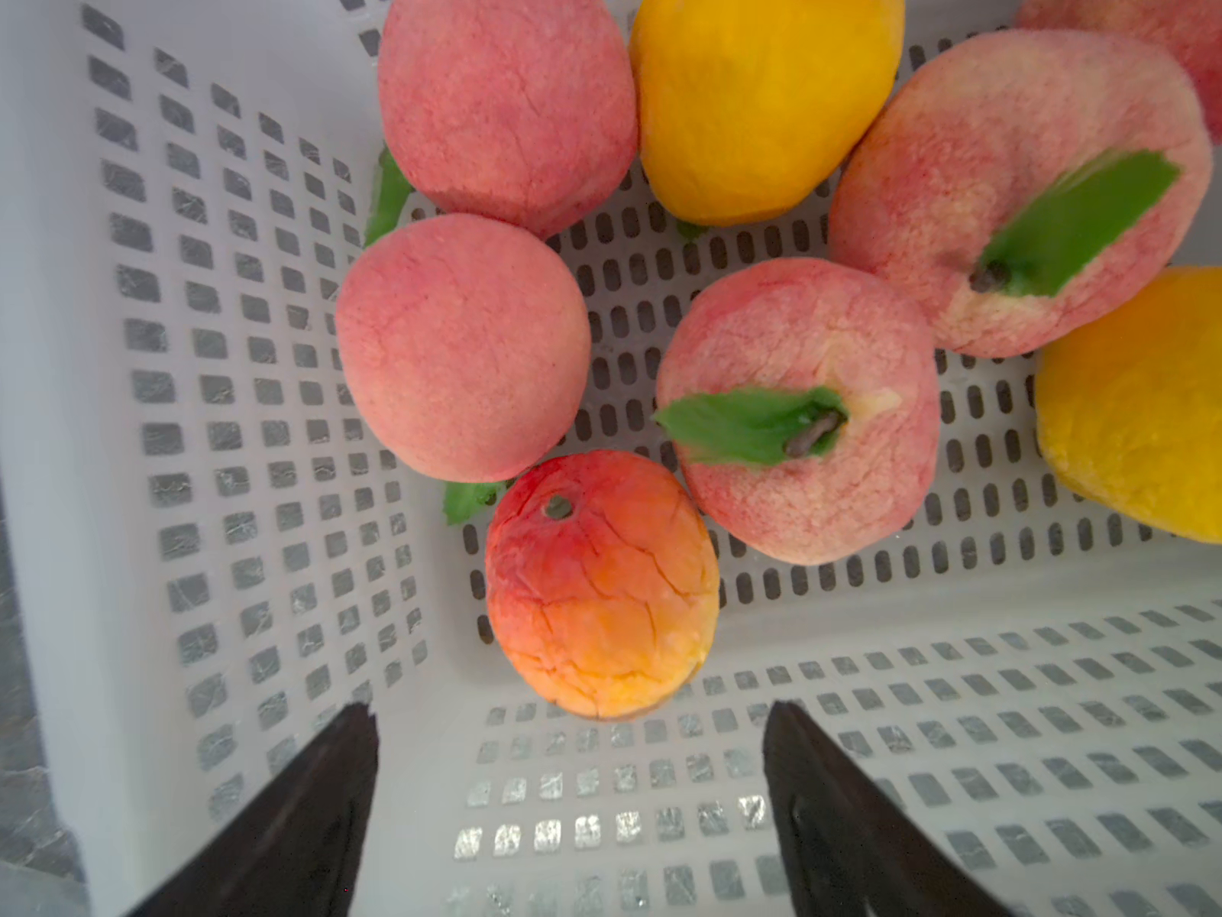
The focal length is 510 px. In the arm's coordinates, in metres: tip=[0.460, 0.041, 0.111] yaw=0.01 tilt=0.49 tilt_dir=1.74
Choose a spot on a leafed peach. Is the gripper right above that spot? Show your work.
Leafed peach: at (798, 412)
Going straight down, the gripper lands at: (577, 683)
Gap right in the picture ≈ 0.050 m
Gap up in the picture ≈ 0.059 m
Picture right, in the arm's axes = (cos(yaw), sin(yaw)) = (cos(0.01), sin(0.01)) = (1.000, 0.010)
Picture up, in the arm's axes = (-sin(yaw), cos(yaw)) = (-0.010, 1.000)
Move = gap right · picture right + gap up · picture up = 0.050 · (1.000, 0.010) + 0.059 · (-0.010, 1.000) = (0.049, 0.059) m
New position = tip + move = (0.460, 0.041) + (0.049, 0.059) = (0.509, 0.100) m
Length of the move = √(0.049² + 0.059²) = 0.077 m
Lined up (within 0.02 m)? 0.077 ≥ 0.02, so no
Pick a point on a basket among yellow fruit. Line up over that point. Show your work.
Basket among yellow fruit: at (757, 96)
Going straight down, the gripper lands at: (577, 683)
Gap right in the picture ≈ 0.041 m
Gap up in the picture ≈ 0.128 m
Picture right, in the arm's axes = (cos(yaw), sin(yaw)) = (cos(0.01), sin(0.01)) = (1.000, 0.010)
Picture up, in the arm's axes = (-sin(yaw), cos(yaw)) = (-0.010, 1.000)
Move = gap right · picture right + gap up · picture up = 0.041 · (1.000, 0.010) + 0.128 · (-0.010, 1.000) = (0.040, 0.128) m
New position = tip + move = (0.460, 0.041) + (0.040, 0.128) = (0.500, 0.169) m
Length of the move = √(0.040² + 0.128²) = 0.134 m
Already lined up (within 0.02 m)? 0.134 ≥ 0.02, so no
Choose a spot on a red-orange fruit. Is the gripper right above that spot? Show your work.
Red-orange fruit: at (602, 588)
Going straight down, the gripper lands at: (577, 683)
Gap right in the picture ≈ 0.005 m
Gap up in the picture ≈ 0.021 m
Picture right, in the arm's axes = (cos(yaw), sin(yaw)) = (cos(0.01), sin(0.01)) = (1.000, 0.010)
Picture up, in the arm's axes = (-sin(yaw), cos(yaw)) = (-0.010, 1.000)
Move = gap right · picture right + gap up · picture up = 0.005 · (1.000, 0.010) + 0.021 · (-0.010, 1.000) = (0.005, 0.021) m
New position = tip + move = (0.460, 0.041) + (0.005, 0.021) = (0.465, 0.062) m
Length of the move = √(0.005² + 0.021²) = 0.022 m
Lined up (within 0.02 m)? 0.022 ≥ 0.02, so no
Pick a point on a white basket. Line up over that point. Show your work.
White basket: at (67, 396)
Going straight down, the gripper lands at: (577, 683)
Gap right in the picture ≈ -0.094 m
Gap up in the picture ≈ 0.059 m
Picture right, in the arm's axes = (cos(yaw), sin(yaw)) = (cos(0.01), sin(0.01)) = (1.000, 0.010)
Picture up, in the arm's axes = (-sin(yaw), cos(yaw)) = (-0.010, 1.000)
Move = gap right · picture right + gap up · picture up = -0.094 · (1.000, 0.010) + 0.059 · (-0.010, 1.000) = (-0.095, 0.058) m
New position = tip + move = (0.460, 0.041) + (-0.095, 0.058) = (0.365, 0.099) m
Length of the move = √((-0.095)² + 0.058²) = 0.111 m
Already lined up (within 0.02 m)? 0.111 ≥ 0.02, so no
